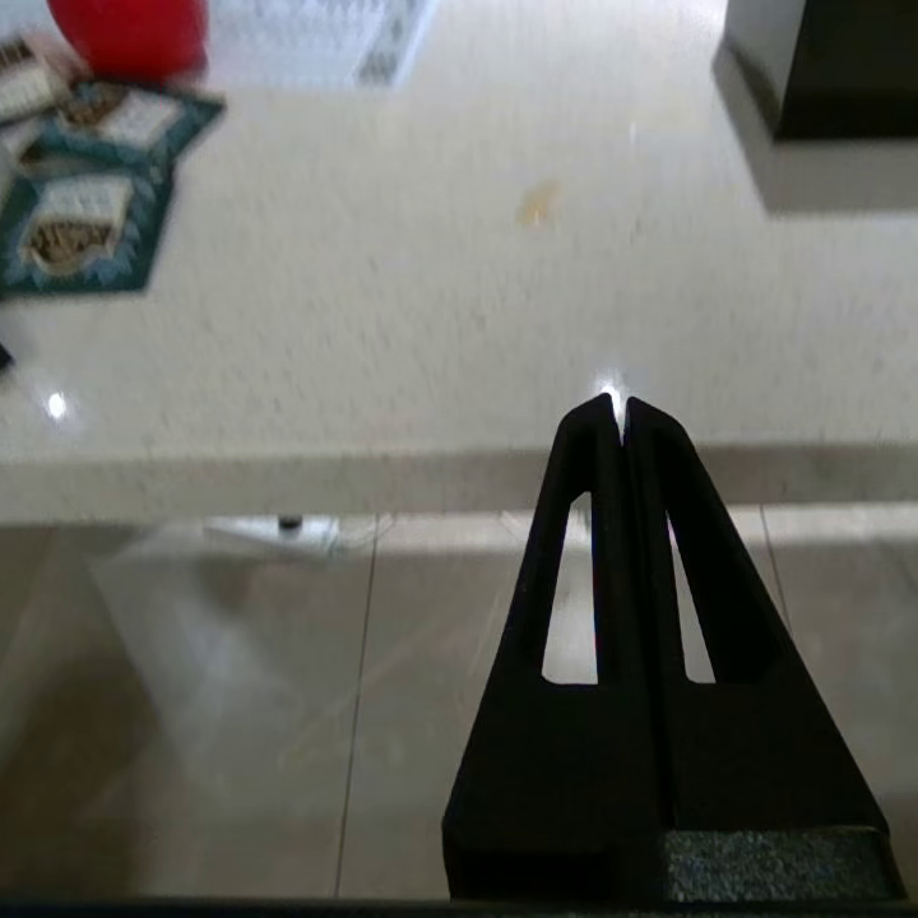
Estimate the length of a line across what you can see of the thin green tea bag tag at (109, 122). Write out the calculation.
Actual span ≈ 6.7 cm
Edge pixels: (49, 116), (199, 133)
Apparent span = √((199 - 49)² + (133 - 116)²) = 151 px
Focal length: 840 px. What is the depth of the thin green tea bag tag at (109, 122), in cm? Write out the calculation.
Distance = focal length · actual span / apparent span = 840 · 6.7 / 151 = 37.3 cm
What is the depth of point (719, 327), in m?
0.322
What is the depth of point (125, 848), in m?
0.981
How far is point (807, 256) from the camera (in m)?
0.351
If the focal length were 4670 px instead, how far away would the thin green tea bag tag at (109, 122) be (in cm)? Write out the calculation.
Distance = focal length · actual span / apparent span = 4670 · 6.7 / 151 = 207.2 cm
